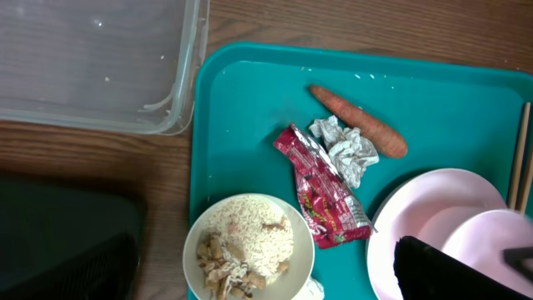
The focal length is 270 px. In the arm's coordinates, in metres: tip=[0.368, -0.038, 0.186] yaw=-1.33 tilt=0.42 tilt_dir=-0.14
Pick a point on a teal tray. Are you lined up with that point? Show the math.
Teal tray: at (450, 104)
Spot straight below the gripper: (236, 171)
Offset right in the picture ≈ 0.253 m
Offset up in the picture ≈ 0.077 m
Picture right, in the arm's axes = (cos(yaw), sin(yaw)) = (cos(-1.33), sin(-1.33)) = (0.238, -0.971)
Picture up, in the arm's axes = (-sin(yaw), cos(yaw)) = (0.971, 0.238)
Move = offset right × picture right + offset up × picture up = 0.253 × (0.238, -0.971) + 0.077 × (0.971, 0.238) = (0.135, -0.227) m
Target = tip + move = (0.368, -0.038) + (0.135, -0.227) = (0.503, -0.265) m
Length of the move = √(0.135² + (-0.227)²) = 0.264 m
Lined up (within 0.02 m)? 0.264 ≥ 0.02, so no
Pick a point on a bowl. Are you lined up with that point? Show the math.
Bowl: at (289, 283)
Spot straight below the gripper: (236, 171)
Offset right in the picture ≈ 0.050 m
Offset up in the picture ≈ -0.107 m
Picture right, in the arm's axes = (cos(yaw), sin(yaw)) = (cos(-1.33), sin(-1.33)) = (0.238, -0.971)
Picture up, in the arm's axes = (-sin(yaw), cos(yaw)) = (0.971, 0.238)
Move = offset right × picture right + offset up × picture up = 0.050 × (0.238, -0.971) + (-0.107) × (0.971, 0.238) = (-0.092, -0.074) m
Target = tip + move = (0.368, -0.038) + (-0.092, -0.074) = (0.276, -0.112) m
Length of the move = √((-0.092)² + (-0.074)²) = 0.118 m
Lined up (within 0.02 m)? 0.118 ≥ 0.02, so no
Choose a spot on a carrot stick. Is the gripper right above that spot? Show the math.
Carrot stick: at (387, 140)
Spot straight below the gripper: (236, 171)
Offset right in the picture ≈ 0.153 m
Offset up in the picture ≈ 0.035 m
Picture right, in the arm's axes = (cos(yaw), sin(yaw)) = (cos(-1.33), sin(-1.33)) = (0.238, -0.971)
Picture up, in the arm's axes = (-sin(yaw), cos(yaw)) = (0.971, 0.238)
Move = offset right × picture right + offset up × picture up = 0.153 × (0.238, -0.971) + 0.035 × (0.971, 0.238) = (0.070, -0.140) m
Target = tip + move = (0.368, -0.038) + (0.070, -0.140) = (0.438, -0.178) m
Length of the move = √(0.070² + (-0.140)²) = 0.157 m
Lined up (within 0.02 m)? 0.157 ≥ 0.02, so no
